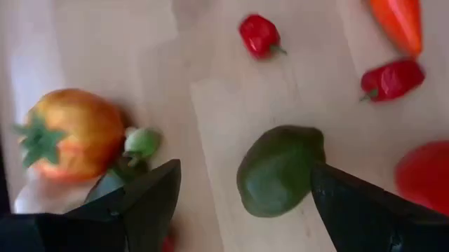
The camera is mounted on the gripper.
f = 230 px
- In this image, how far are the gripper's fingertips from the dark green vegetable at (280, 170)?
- Approx. 4.9 cm
